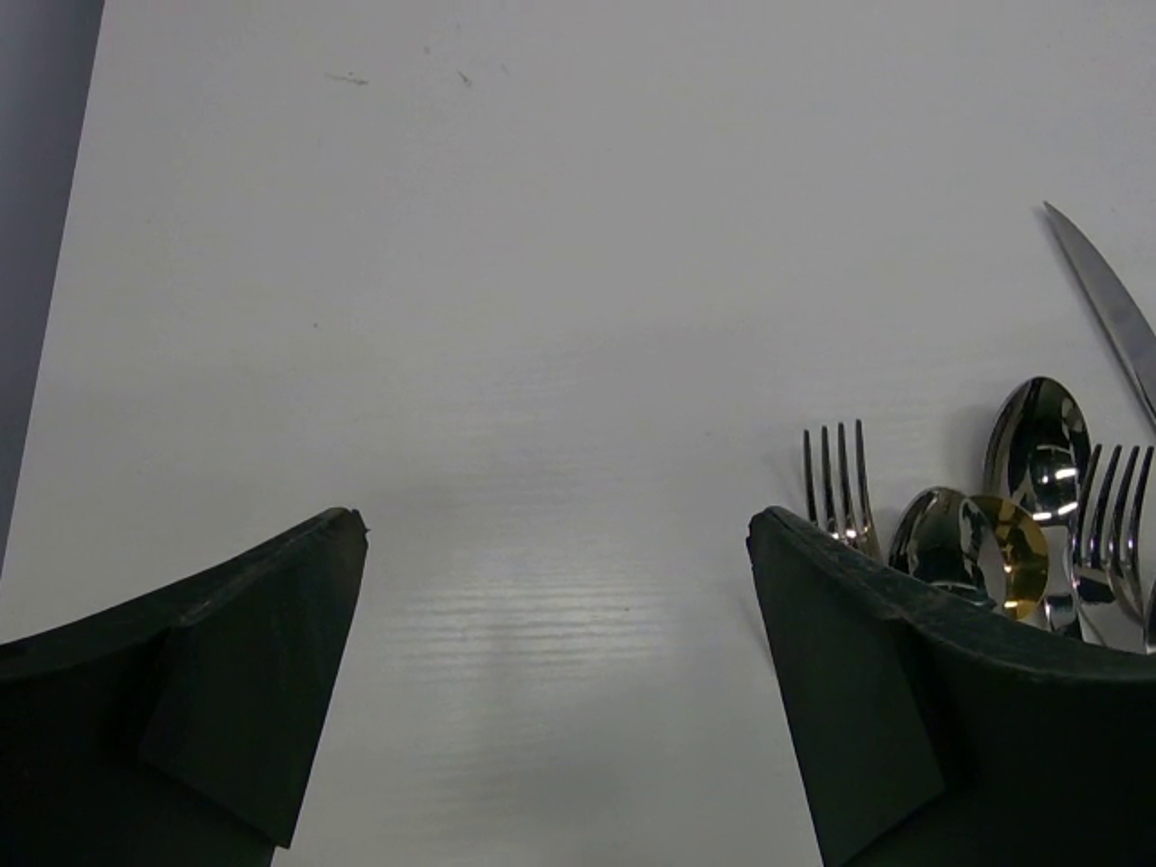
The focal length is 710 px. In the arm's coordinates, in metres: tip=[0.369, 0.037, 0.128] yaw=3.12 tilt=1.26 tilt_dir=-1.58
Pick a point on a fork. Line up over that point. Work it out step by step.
Fork: at (864, 533)
Where the gripper would land: (582, 603)
Offset right in the image ~ 0.105 m
Offset up in the image ~ 0.023 m
Image right, in the arm's axes = (cos(yaw), sin(yaw)) = (cos(3.12), sin(3.12)) = (-1.000, 0.022)
Image up, in the arm's axes = (-sin(yaw), cos(yaw)) = (-0.022, -1.000)
Move = offset right * image right + offset up * image up = 0.105 * (-1.000, 0.022) + 0.023 * (-0.022, -1.000) = (-0.106, -0.021) m
New position = tip + move = (0.369, 0.037) + (-0.106, -0.021) = (0.263, 0.016) m
Length of the move = sqrt((-0.106)**2 + (-0.021)**2) = 0.108 m
Lined up to begin with (within 0.02 m)? 0.108 >= 0.02, so no
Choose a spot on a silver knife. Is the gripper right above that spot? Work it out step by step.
Silver knife: at (1126, 326)
Where the gripper would land: (582, 603)
Offset right in the image ~ 0.220 m
Offset up in the image ~ 0.105 m
Image right, in the arm's axes = (cos(yaw), sin(yaw)) = (cos(3.12), sin(3.12)) = (-1.000, 0.022)
Image up, in the arm's axes = (-sin(yaw), cos(yaw)) = (-0.022, -1.000)
Move = offset right * image right + offset up * image up = 0.220 * (-1.000, 0.022) + 0.105 * (-0.022, -1.000) = (-0.222, -0.100) m
New position = tip + move = (0.369, 0.037) + (-0.222, -0.100) = (0.147, -0.063) m
Length of the move = sqrt((-0.222)**2 + (-0.100)**2) = 0.243 m
Lined up (within 0.02 m)? 0.243 >= 0.02, so no
